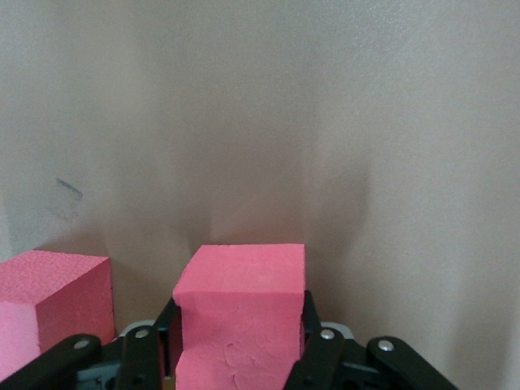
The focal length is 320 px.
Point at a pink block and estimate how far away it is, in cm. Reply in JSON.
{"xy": [239, 292], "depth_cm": 13.3}
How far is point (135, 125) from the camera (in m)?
0.18
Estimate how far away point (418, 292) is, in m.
0.18
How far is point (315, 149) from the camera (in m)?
0.17
